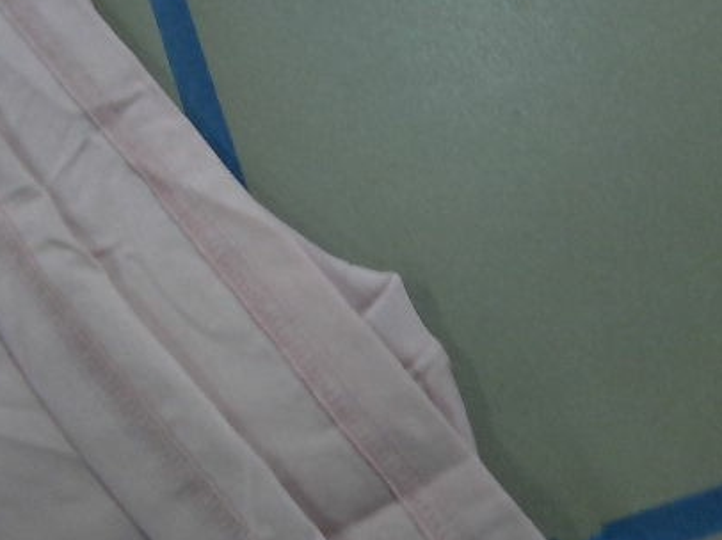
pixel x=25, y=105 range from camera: 220mm
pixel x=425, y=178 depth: 214mm
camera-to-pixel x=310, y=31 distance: 224mm
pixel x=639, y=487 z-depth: 196mm
